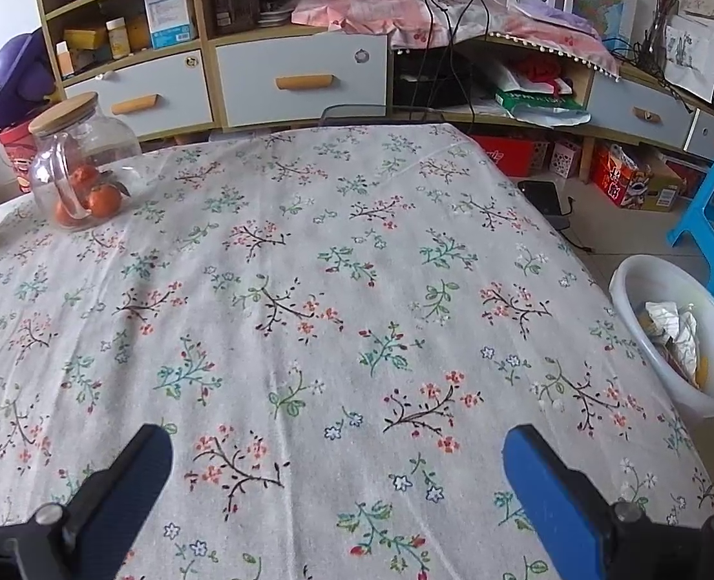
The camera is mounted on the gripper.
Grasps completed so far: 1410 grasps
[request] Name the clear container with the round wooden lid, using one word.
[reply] Jar
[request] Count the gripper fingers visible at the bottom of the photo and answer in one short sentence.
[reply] There are two gripper fingers.
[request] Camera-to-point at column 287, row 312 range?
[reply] Roughly 27.2 cm
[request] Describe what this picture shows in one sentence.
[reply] A gripper's two blue-padded fingers reach over a table with a floral cloth, with a glass jar of orange fruit on it and cabinets, boxes and a waste bin around the room.
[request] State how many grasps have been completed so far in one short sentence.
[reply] 1410 grasps have been completed so far.
